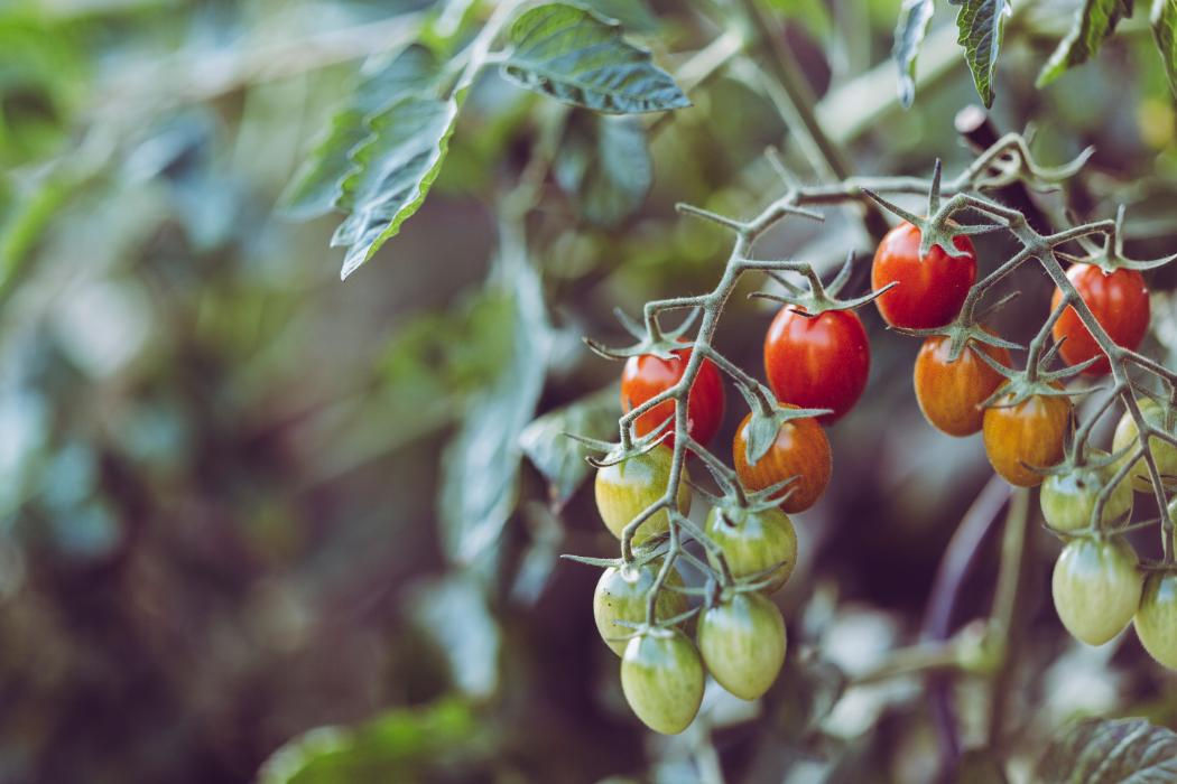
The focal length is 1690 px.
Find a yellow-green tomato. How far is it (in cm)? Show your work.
Location: (663, 680)
Opposite edges: (655, 628), (672, 734)
Size in pixels = sqrt((672 - 655)**2 + (734 - 628)**2) = 107 px
Physical size ~ 2.4 cm
Depth = focal length * physical size / size in pixels = 1690 * 2.4 / 107 = 37.9 cm
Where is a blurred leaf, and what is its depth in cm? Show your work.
Location: (497, 417)
Opposite edges: (464, 562), (520, 238)
Size in pixels = sqrt((520 - 464)**2 + (562 - 238)**2) = 329 px
Physical size ~ 10.6 cm
Depth = focal length * physical size / size in pixels = 1690 * 10.6 / 329 = 54.4 cm
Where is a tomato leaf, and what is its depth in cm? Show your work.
Location: (565, 448)
Opposite edges: (544, 477), (611, 385)
Size in pixels = sqrt((611 - 544)**2 + (477 - 385)**2) = 114 px
Physical size ~ 3.2 cm
Depth = focal length * physical size / size in pixels = 1690 * 3.2 / 114 = 47.4 cm
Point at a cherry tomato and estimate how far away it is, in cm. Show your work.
Location: (817, 360)
Opposite edges: (771, 325), (862, 394)
Size in pixels = sqrt((862 - 771)**2 + (394 - 325)**2) = 114 px
Physical size ~ 2.8 cm
Depth = focal length * physical size / size in pixels = 1690 * 2.8 / 114 = 41.5 cm
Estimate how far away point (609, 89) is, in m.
0.44
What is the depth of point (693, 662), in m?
0.39
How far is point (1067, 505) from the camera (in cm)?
38.2
